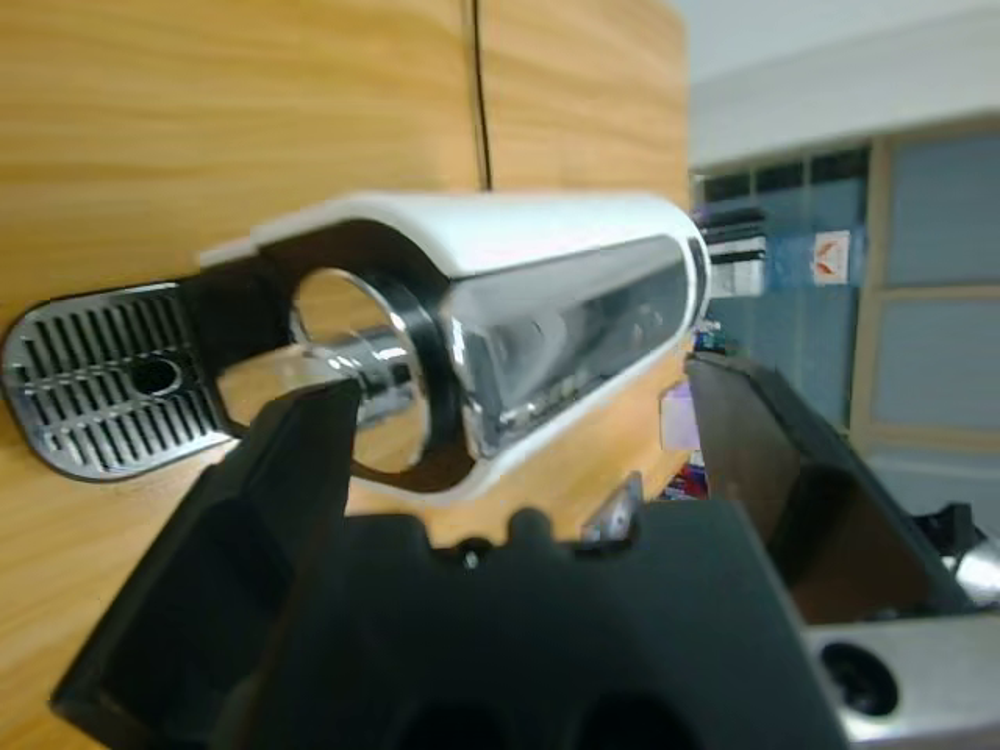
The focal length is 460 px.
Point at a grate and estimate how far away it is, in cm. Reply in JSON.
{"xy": [110, 399], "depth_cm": 20.7}
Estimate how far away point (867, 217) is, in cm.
184.2
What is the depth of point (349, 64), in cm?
31.0
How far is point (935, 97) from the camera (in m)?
1.513
